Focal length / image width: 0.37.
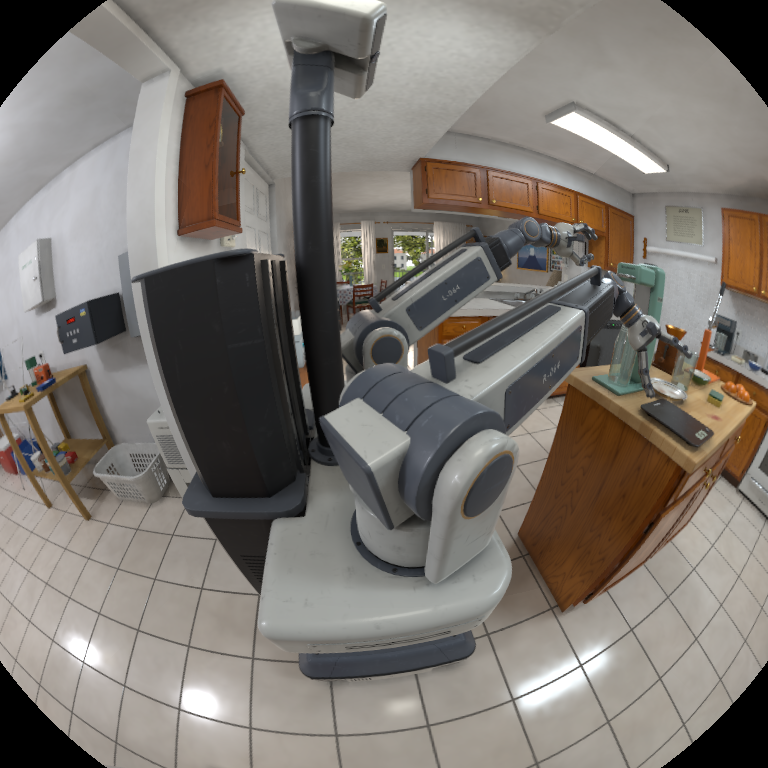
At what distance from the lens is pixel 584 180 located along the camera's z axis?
1838mm

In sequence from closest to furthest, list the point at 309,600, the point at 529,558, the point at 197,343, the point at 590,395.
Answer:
1. the point at 309,600
2. the point at 197,343
3. the point at 590,395
4. the point at 529,558

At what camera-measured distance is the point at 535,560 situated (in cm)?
101.1

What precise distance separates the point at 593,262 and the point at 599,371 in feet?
8.45

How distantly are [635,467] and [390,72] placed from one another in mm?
1632

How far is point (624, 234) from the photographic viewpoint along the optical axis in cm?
207.9

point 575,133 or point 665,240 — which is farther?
point 665,240

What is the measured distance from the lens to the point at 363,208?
5439 mm

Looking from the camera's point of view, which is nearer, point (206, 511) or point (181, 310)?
point (181, 310)

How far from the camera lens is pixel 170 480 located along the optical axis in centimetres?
154.3

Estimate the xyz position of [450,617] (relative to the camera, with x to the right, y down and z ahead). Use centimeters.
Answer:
(6.3, 22.1, 20.2)

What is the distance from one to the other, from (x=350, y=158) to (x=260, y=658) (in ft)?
9.64

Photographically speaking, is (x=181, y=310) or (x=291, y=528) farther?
(x=291, y=528)

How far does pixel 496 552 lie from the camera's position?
260 millimetres

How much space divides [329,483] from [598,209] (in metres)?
3.38

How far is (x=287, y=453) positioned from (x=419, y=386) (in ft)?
0.70

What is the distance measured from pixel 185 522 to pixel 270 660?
0.96m

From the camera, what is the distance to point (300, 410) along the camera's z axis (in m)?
0.47

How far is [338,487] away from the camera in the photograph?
1.220 feet

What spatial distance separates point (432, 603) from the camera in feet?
0.70

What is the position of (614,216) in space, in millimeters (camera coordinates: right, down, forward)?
(2494, -1812, 1988)

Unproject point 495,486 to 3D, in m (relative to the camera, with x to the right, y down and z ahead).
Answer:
(0.082, 0.076, 0.191)

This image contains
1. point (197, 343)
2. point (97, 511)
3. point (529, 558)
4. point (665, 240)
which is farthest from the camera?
point (665, 240)
